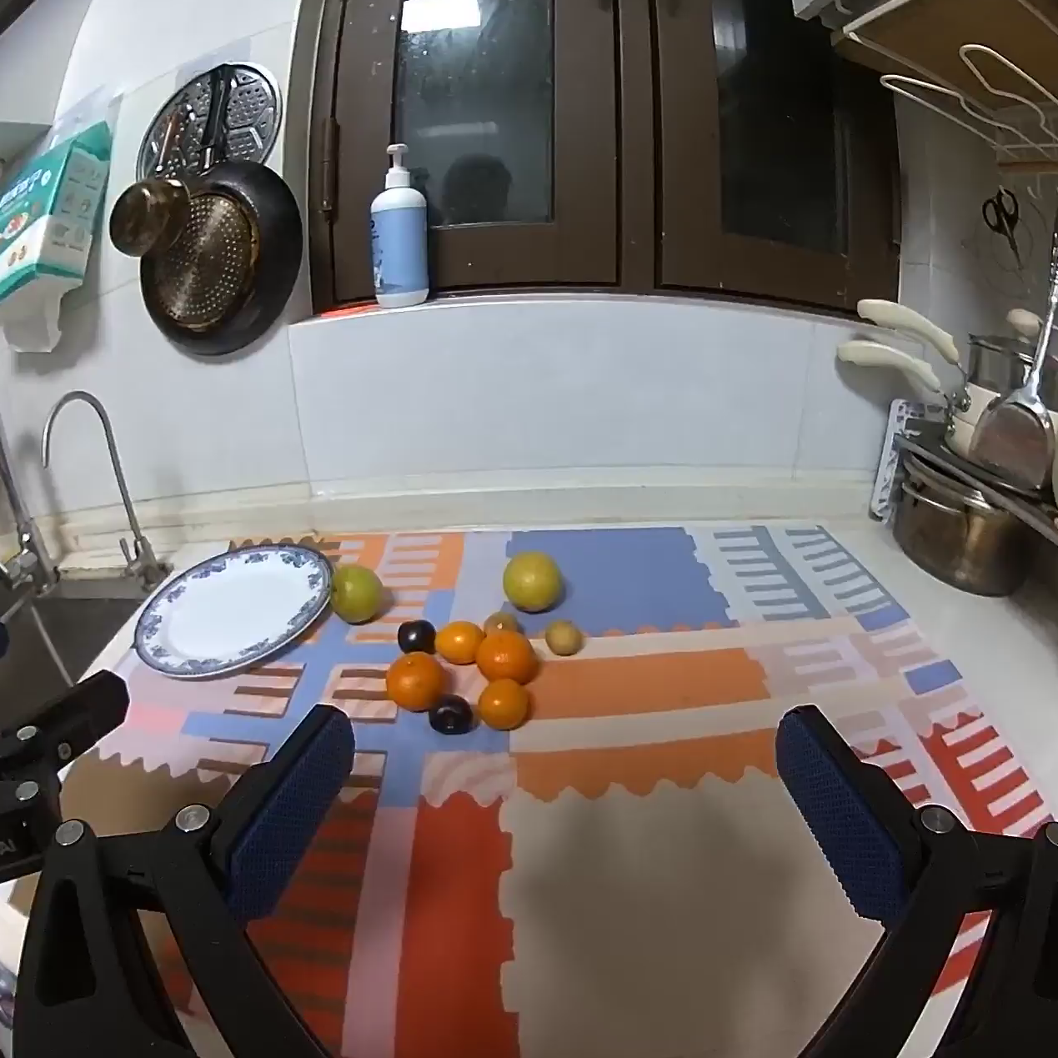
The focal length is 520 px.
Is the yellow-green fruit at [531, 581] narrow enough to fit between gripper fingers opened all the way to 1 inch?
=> No.
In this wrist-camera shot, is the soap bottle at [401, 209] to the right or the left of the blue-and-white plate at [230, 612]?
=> Right.
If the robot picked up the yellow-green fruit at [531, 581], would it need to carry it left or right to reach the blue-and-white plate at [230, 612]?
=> Left.
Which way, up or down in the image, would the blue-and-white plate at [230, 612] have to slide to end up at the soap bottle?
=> Up.
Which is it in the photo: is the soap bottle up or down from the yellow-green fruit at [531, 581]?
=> Up.
